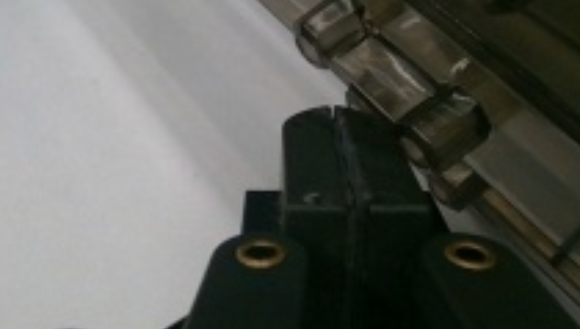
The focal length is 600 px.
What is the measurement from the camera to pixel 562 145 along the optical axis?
0.07 meters

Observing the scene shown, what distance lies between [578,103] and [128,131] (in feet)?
0.39

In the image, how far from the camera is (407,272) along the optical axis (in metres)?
0.07

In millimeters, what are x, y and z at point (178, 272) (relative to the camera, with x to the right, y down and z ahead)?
(-26, 25, 141)

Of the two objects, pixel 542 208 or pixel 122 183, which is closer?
pixel 542 208

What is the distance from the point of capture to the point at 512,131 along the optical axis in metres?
0.08

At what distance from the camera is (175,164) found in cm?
15.2

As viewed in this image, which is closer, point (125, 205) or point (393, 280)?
point (393, 280)

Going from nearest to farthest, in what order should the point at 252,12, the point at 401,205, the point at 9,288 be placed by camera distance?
the point at 401,205
the point at 9,288
the point at 252,12

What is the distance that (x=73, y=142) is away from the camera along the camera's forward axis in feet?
0.52

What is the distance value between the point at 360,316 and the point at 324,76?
0.298ft

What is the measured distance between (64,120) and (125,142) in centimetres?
2.0

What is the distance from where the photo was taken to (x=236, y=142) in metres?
0.15

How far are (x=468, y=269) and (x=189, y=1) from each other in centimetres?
13.3

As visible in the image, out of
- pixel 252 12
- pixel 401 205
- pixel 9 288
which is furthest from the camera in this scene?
pixel 252 12

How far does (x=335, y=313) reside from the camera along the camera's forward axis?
7.7 cm

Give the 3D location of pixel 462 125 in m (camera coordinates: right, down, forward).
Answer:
(0.024, -0.006, 0.084)

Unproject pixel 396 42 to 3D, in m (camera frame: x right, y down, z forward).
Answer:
(0.016, -0.019, 0.090)

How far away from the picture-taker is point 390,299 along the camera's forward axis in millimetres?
77

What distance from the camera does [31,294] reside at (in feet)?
0.47

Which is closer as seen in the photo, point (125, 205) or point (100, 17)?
point (125, 205)

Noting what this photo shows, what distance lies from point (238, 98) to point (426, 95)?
3.06 inches
